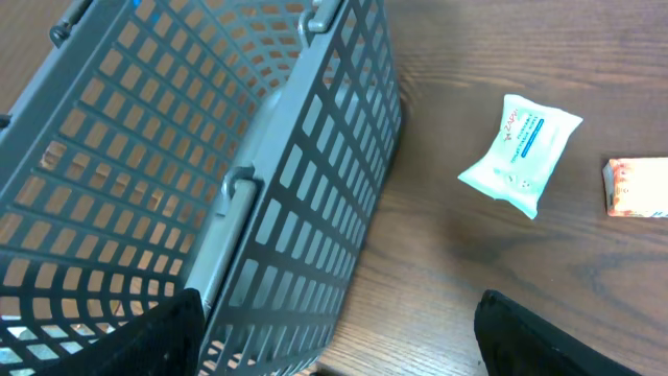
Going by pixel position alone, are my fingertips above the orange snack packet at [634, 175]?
No.

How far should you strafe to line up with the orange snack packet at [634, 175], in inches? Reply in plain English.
The arm's lateral step to align the jaws with the orange snack packet at [634, 175] is 11.1 in right.

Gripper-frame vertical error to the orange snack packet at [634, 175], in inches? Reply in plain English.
The gripper's vertical error to the orange snack packet at [634, 175], expressed in its own frame, is 2.2 in down.

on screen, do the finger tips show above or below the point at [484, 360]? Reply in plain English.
In the photo, the finger tips are above the point at [484, 360].

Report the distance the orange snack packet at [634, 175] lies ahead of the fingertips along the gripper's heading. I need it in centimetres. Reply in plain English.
Only counting the approach direction, the orange snack packet at [634, 175] is forward of the fingertip plane by 21.9 cm.

